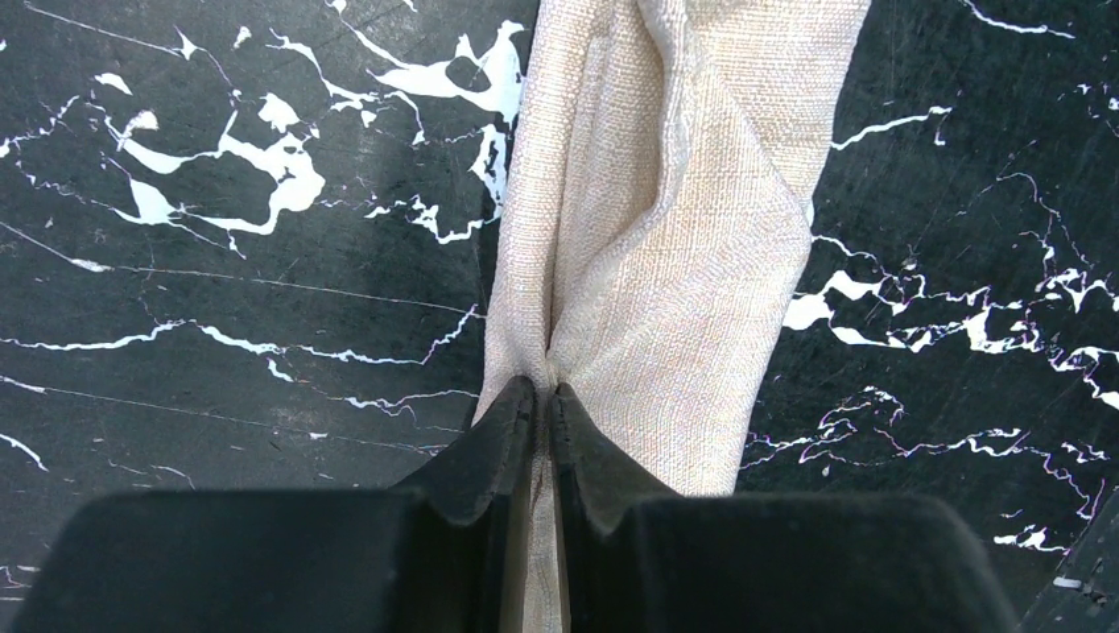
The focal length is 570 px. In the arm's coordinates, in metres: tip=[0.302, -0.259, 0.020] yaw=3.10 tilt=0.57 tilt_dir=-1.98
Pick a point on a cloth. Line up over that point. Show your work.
Cloth: pixel (681, 91)
Going straight down, the gripper lands at: (534, 378)
Gap right in the picture ≈ 0.031 m
Gap up in the picture ≈ 0.073 m
Picture right, in the arm's axes = (cos(yaw), sin(yaw)) = (cos(3.10), sin(3.10)) = (-0.999, 0.042)
Picture up, in the arm's axes = (-sin(yaw), cos(yaw)) = (-0.042, -0.999)
Move = gap right × picture right + gap up × picture up = 0.031 × (-0.999, 0.042) + 0.073 × (-0.042, -0.999) = (-0.034, -0.072) m
New position = tip + move = (0.302, -0.259) + (-0.034, -0.072) = (0.268, -0.331) m
Length of the move = √((-0.034)² + (-0.072)²) = 0.080 m
Already lined up (within 0.02 m)? 0.080 ≥ 0.02, so no
